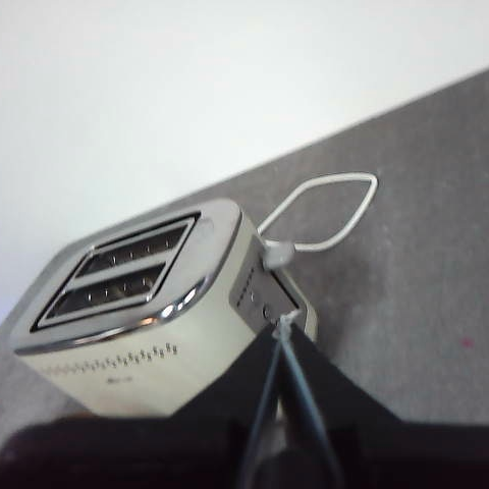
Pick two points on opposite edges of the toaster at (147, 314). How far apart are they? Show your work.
Physical size ≈ 24.0 cm
Opposite edges: (38, 371), (264, 254)
Size in the image = sqrt((264 - 38)^2 + (371 - 254)^2) = 254 px
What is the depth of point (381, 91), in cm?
77.9
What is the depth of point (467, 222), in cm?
50.9
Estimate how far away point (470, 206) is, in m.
0.524
